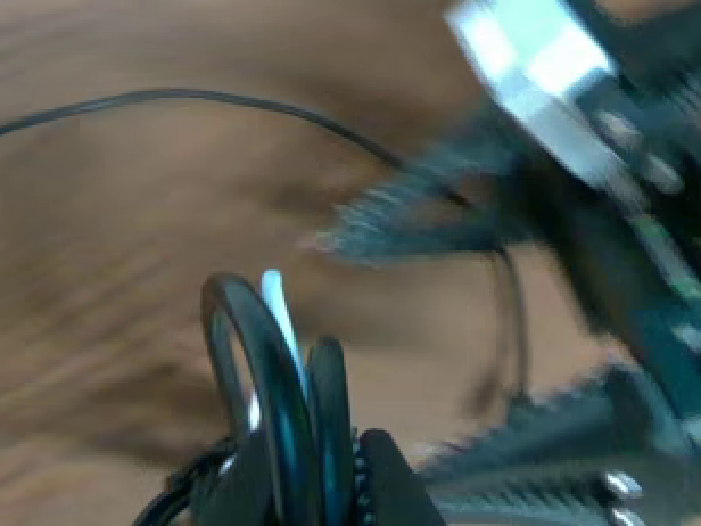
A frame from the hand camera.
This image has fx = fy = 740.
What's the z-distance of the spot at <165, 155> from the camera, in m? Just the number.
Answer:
0.382
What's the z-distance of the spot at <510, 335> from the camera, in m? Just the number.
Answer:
0.383
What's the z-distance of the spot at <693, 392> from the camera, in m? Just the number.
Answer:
0.173
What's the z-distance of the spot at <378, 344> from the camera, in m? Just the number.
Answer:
0.369
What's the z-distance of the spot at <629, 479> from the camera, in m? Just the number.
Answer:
0.174
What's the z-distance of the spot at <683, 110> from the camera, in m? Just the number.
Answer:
0.166
